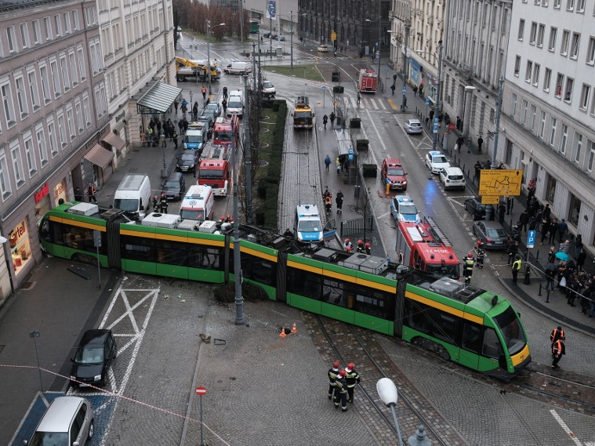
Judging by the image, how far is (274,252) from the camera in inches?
1133

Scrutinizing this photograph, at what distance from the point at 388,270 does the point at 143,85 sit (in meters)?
40.1

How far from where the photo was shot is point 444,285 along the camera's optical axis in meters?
24.8

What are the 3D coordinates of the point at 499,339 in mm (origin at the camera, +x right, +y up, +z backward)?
(7034, -4036, -23017)

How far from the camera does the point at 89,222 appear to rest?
3278 centimetres

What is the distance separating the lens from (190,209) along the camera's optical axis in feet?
124

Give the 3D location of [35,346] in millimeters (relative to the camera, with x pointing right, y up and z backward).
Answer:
(-9531, -4481, -24242)

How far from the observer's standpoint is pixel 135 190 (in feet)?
131

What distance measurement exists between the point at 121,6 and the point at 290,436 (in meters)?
41.4

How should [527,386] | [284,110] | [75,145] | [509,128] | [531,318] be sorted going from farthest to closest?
1. [284,110]
2. [509,128]
3. [75,145]
4. [531,318]
5. [527,386]

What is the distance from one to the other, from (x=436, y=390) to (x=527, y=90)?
94.7ft

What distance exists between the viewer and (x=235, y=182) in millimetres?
28775

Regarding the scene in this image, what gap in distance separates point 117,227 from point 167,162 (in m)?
21.3

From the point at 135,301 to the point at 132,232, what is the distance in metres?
3.57

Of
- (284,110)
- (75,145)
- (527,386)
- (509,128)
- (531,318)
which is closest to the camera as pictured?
(527,386)

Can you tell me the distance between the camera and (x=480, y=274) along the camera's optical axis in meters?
33.6

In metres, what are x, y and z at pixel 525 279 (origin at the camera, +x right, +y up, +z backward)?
(11.21, -2.77, -32.50)

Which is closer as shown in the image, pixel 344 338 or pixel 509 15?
pixel 344 338

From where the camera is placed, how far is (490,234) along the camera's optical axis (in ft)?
120

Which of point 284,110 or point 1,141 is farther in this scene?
point 284,110

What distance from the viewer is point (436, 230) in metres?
36.0

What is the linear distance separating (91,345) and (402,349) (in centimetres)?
1175

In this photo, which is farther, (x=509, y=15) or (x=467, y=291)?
(x=509, y=15)
